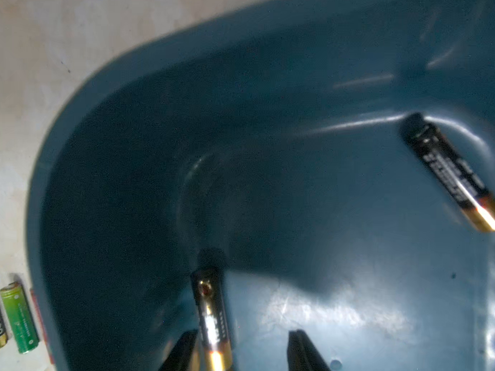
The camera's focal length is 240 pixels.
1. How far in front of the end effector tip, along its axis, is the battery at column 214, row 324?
1.9 cm.
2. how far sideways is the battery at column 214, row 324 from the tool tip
Left: 1.7 cm.
